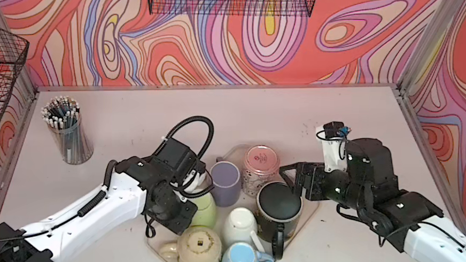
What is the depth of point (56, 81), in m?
1.25
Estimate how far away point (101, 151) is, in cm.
108.1
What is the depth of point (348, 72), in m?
1.25
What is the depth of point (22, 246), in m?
0.46
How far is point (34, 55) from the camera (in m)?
1.17
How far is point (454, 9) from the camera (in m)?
1.03
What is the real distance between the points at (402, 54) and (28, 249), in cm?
115.4
